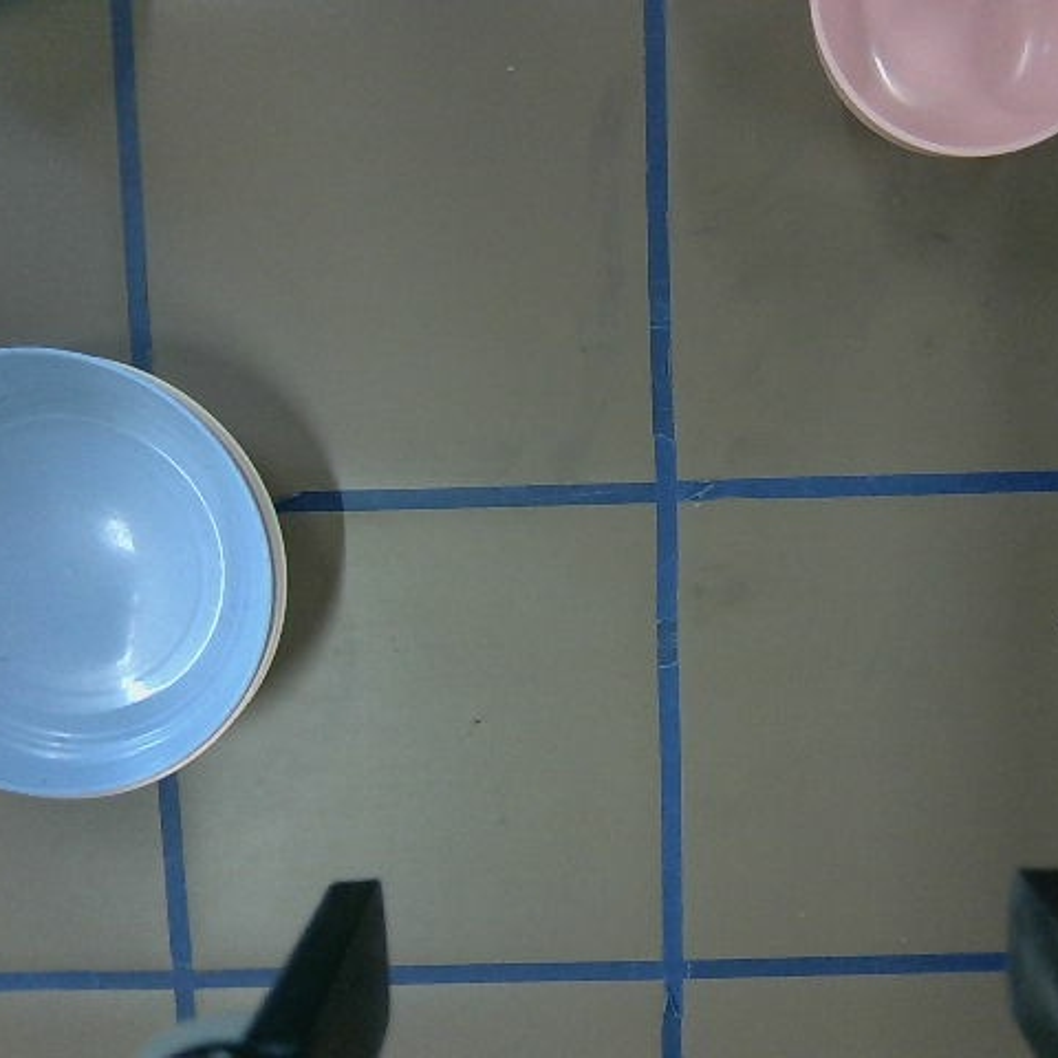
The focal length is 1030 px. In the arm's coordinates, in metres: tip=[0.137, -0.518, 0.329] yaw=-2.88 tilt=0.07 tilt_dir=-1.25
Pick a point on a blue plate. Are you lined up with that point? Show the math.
Blue plate: pixel (69, 567)
Going straight down, the gripper lands at: (646, 621)
Offset right in the picture ≈ -0.275 m
Offset up in the picture ≈ 0.032 m
Picture right, in the arm's axes = (cos(yaw), sin(yaw)) = (cos(-2.88), sin(-2.88)) = (-0.966, -0.259)
Picture up, in the arm's axes = (-sin(yaw), cos(yaw)) = (0.259, -0.966)
Move = offset right × picture right + offset up × picture up = -0.275 × (-0.966, -0.259) + 0.032 × (0.259, -0.966) = (0.274, 0.040) m
Goal = tip + move = (0.137, -0.518) + (0.274, 0.040) = (0.411, -0.478) m
Distance to move = √(0.274² + 0.040²) = 0.277 m
Lined up (within 0.02 m)? 0.277 ≥ 0.02, so no
